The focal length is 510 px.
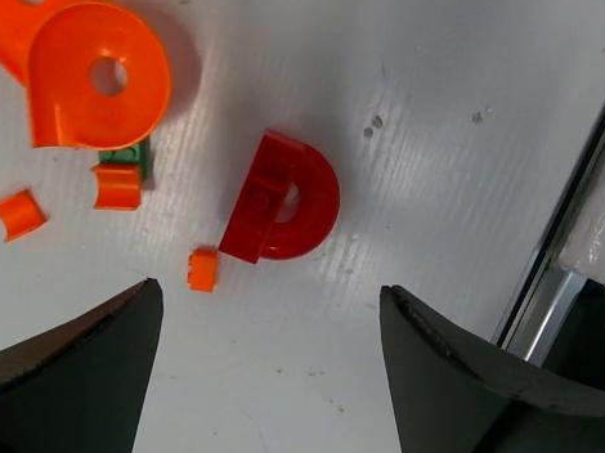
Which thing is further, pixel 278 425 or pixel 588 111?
pixel 278 425

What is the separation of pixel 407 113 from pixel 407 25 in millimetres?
32

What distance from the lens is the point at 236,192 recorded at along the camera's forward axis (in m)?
0.205

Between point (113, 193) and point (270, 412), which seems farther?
point (270, 412)

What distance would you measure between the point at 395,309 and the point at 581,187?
12.5cm

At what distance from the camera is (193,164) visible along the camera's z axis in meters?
0.201

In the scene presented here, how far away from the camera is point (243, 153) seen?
0.200m

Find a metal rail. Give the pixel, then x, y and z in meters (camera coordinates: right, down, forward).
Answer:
(547,314), at (0.109, 0.039, 0.224)

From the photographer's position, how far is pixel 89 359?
9.7 centimetres

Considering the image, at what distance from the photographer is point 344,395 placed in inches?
9.41

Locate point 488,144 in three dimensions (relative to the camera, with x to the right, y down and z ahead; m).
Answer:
(0.074, -0.032, 0.202)

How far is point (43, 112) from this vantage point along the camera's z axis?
0.548 ft

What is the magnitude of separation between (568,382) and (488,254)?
142 mm

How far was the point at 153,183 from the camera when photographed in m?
0.203

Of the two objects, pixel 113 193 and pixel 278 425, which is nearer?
pixel 113 193

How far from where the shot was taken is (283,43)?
7.38 inches

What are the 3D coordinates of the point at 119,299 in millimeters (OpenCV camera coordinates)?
(-46, 18, 125)
